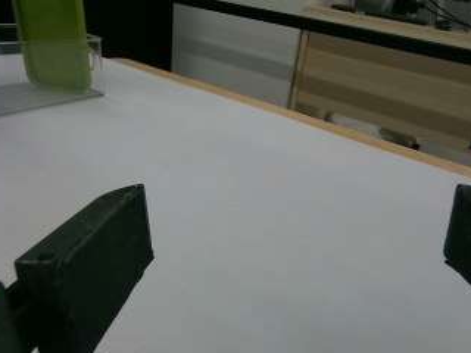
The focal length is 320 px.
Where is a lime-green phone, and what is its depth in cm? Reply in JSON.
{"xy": [49, 18], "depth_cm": 38.7}
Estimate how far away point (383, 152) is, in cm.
40.2
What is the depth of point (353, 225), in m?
0.261
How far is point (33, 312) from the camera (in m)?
0.057
